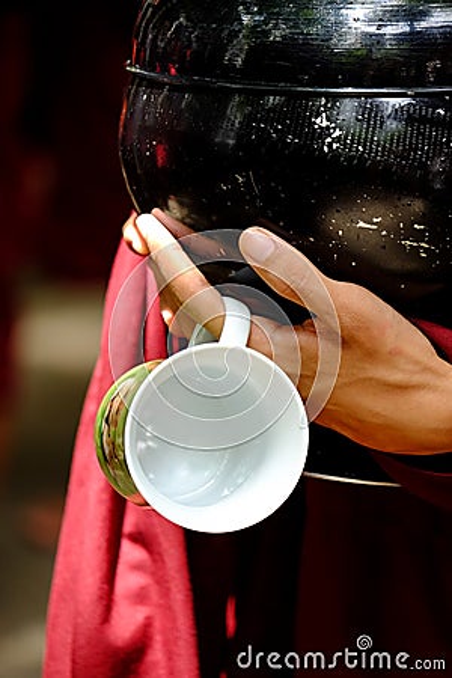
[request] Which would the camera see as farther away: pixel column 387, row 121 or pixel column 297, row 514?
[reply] Pixel column 297, row 514 is deeper.
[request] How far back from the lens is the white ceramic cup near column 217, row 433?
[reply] Around 876 millimetres.
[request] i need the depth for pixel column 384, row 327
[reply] I'd say 865 millimetres.
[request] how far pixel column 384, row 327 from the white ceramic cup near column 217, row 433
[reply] Close to 89 millimetres.
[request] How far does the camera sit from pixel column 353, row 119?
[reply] Pixel column 353, row 119 sits about 842 millimetres away.
